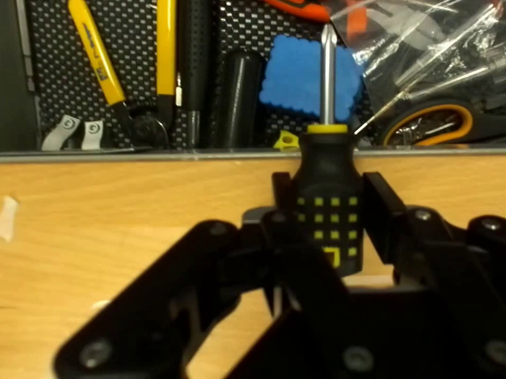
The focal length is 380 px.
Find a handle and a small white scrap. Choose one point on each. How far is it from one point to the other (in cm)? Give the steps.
Handle: at (84, 21), depth: about 28.3 cm
Small white scrap: at (2, 229), depth: about 18.9 cm
Difference across the image: about 14.2 cm
Depth difference = 28.3 - 18.9 = 9.4 cm
Distance = sqrt(difference across the image^2 + depth difference^2) = sqrt(14.2^2 + 9.4^2) = 17.0 cm
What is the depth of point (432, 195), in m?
0.170
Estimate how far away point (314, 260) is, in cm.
10.2
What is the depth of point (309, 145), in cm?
16.2
